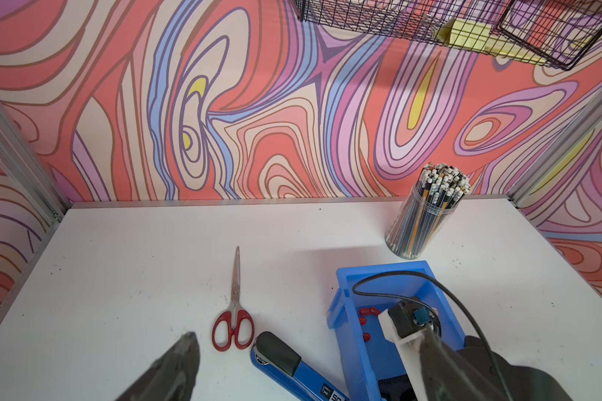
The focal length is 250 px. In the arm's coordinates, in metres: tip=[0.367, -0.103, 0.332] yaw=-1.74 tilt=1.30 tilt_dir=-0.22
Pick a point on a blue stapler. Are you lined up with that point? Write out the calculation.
Blue stapler: pixel (273, 358)
Where the gripper would land if lowered vertically: below the image
Offset right in the image ≈ 0.003 m
Offset up in the image ≈ 0.076 m
Image right, in the arm's axes = (cos(yaw), sin(yaw)) = (cos(-1.74), sin(-1.74)) = (-0.168, -0.986)
Image up, in the arm's axes = (-sin(yaw), cos(yaw)) = (0.986, -0.168)
Move = offset right × image right + offset up × image up = 0.003 × (-0.168, -0.986) + 0.076 × (0.986, -0.168) = (0.074, -0.016) m
New position = tip + move = (0.367, -0.103) + (0.074, -0.016) = (0.441, -0.119) m
Distance to move = √(0.074² + (-0.016)²) = 0.076 m
Lined up (within 0.02 m)? 0.076 ≥ 0.02, so no
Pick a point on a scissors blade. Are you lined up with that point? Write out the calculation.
Scissors blade: pixel (236, 262)
Where the gripper would land if lowered vertically: below the image
Offset right in the image ≈ -0.079 m
Offset up in the image ≈ 0.243 m
Image right, in the arm's axes = (cos(yaw), sin(yaw)) = (cos(-1.74), sin(-1.74)) = (-0.168, -0.986)
Image up, in the arm's axes = (-sin(yaw), cos(yaw)) = (0.986, -0.168)
Move = offset right × image right + offset up × image up = -0.079 × (-0.168, -0.986) + 0.243 × (0.986, -0.168) = (0.253, 0.037) m
New position = tip + move = (0.367, -0.103) + (0.253, 0.037) = (0.620, -0.066) m
Distance to move = √(0.253² + 0.037²) = 0.256 m
Lined up (within 0.02 m)? 0.256 ≥ 0.02, so no
